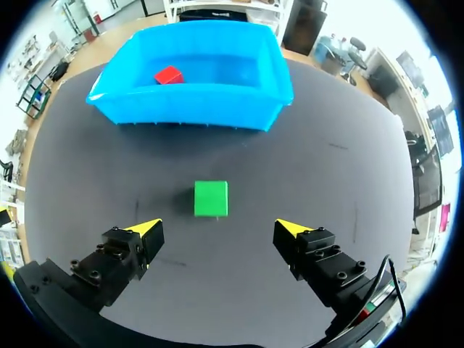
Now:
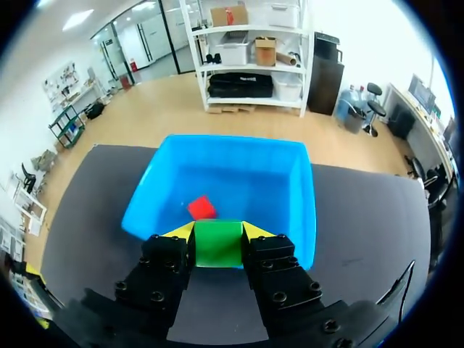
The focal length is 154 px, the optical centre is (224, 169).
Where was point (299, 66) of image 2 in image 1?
[277, 6]
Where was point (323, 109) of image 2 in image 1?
[300, 49]
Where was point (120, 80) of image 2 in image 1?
[84, 34]
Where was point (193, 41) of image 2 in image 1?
out of view
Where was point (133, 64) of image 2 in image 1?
[96, 16]
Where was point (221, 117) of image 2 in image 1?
hidden
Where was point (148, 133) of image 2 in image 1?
hidden
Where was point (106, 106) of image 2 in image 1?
[70, 63]
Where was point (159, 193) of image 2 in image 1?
[127, 78]
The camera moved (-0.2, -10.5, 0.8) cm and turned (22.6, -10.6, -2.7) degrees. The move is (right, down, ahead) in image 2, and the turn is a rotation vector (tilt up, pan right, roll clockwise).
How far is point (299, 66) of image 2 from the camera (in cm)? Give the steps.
Same point in image 1: (277, 6)
Lens distortion: too large to triangulate
Depth ~ 112.4 cm
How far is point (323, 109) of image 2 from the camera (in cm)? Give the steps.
Same point in image 1: (300, 49)
Lens distortion: too large to triangulate
Depth ~ 144.4 cm
